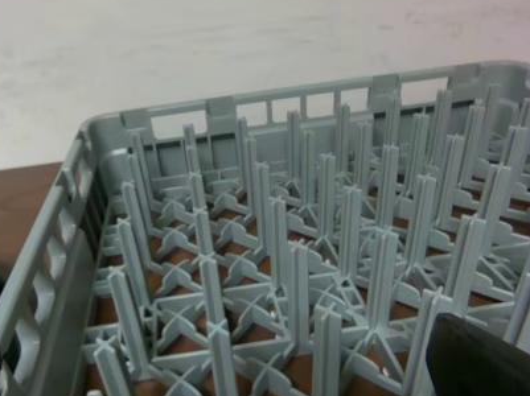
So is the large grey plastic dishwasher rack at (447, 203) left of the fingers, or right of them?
Right!

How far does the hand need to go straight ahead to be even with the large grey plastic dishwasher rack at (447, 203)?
Around 0.277 metres to go.

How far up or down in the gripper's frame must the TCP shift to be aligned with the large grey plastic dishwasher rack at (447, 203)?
Shift 0.095 metres down.

